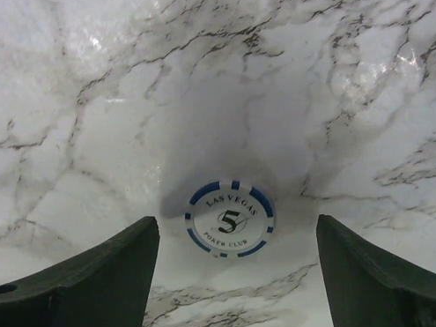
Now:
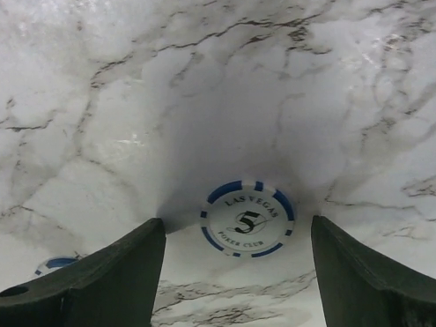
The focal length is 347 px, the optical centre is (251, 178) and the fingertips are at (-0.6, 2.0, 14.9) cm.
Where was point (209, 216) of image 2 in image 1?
[193, 218]
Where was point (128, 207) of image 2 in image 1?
[118, 214]
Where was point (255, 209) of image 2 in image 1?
[235, 208]
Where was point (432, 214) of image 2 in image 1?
[409, 203]
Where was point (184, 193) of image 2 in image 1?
[168, 196]
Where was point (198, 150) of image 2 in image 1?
[176, 154]
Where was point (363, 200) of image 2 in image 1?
[338, 193]
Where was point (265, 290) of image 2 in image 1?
[257, 291]
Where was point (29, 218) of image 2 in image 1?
[32, 230]
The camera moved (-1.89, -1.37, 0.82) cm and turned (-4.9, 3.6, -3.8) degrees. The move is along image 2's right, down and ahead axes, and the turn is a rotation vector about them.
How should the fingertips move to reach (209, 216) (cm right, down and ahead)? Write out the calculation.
Match in image 1: (193, 218)
Lens distortion: small
Corrected for the turn = (193, 218) rotated by (4.9, -3.6, 3.8) degrees = (169, 184)
Disparity in x = 169 - 209 = -40 px
Pixels from centre = 169 - 251 = -82 px
Depth = (focal length · move right - pixels from centre · move ahead) / disparity = (347 · (-1.89) - (-82) · 0.82) / (-40) = (-655.83 - (-67.24)) / (-40) = -588.59 / (-40) = 14.7 cm
Right of the camera = (x - centre x) · depth / focal length = (209 - 251) · 14.7 / 347 = -1.8 cm
Down from the camera = (y - centre y) · depth / focal length = (216 - 178) · 14.7 / 347 = 1.6 cm
Offset = (right, down, depth) - fingertips = (-1.8, 1.6, 14.7) - (-0.6, 2.0, 14.9) = (-1.2, -0.4, -0.2) cm
Would the fingertips close on that exact spot? yes
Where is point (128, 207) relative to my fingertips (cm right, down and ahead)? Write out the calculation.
Match in image 1: (118, 214)
Lens distortion: small
Corrected for the turn = (118, 214) rotated by (4.9, -3.6, 3.8) degrees = (92, 175)
Disparity in x = 92 - 128 = -36 px
Pixels from centre = 92 - 251 = -159 px
Depth = (focal length · move right - pixels from centre · move ahead) / disparity = (347 · (-1.89) - (-159) · 0.82) / (-36) = (-655.83 - (-130.38)) / (-36) = -525.45 / (-36) = 14.6 cm
Right of the camera = (x - centre x) · depth / focal length = (128 - 251) · 14.6 / 347 = -5.2 cm
Down from the camera = (y - centre y) · depth / focal length = (207 - 178) · 14.6 / 347 = 1.2 cm
Offset = (right, down, depth) - fingertips = (-5.2, 1.2, 14.6) - (-0.6, 2.0, 14.9) = (-4.6, -0.8, -0.3) cm
Would the fingertips close on that exact spot? maybe
